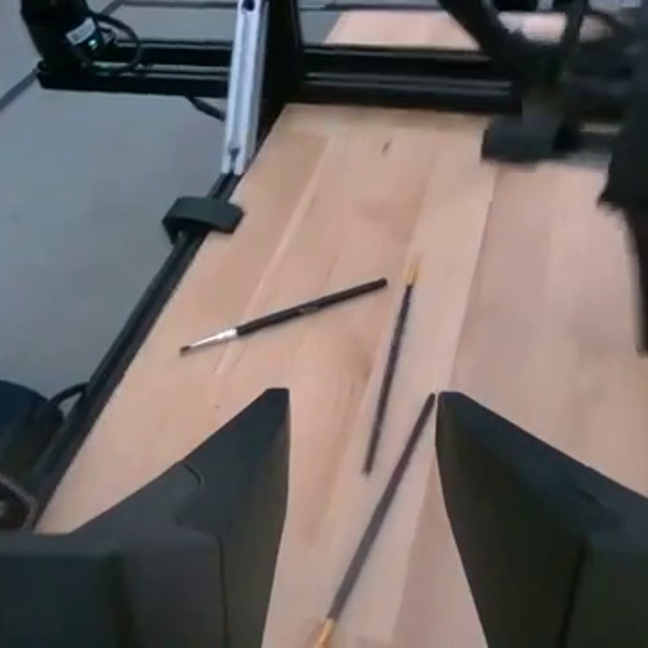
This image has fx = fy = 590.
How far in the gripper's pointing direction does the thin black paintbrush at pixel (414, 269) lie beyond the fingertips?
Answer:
11.2 in forward.
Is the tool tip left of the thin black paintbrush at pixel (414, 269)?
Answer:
Yes
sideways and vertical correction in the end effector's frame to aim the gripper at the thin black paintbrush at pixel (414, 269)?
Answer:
2.2 in right, 1.8 in down.
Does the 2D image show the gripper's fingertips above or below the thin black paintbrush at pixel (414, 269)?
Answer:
Below.
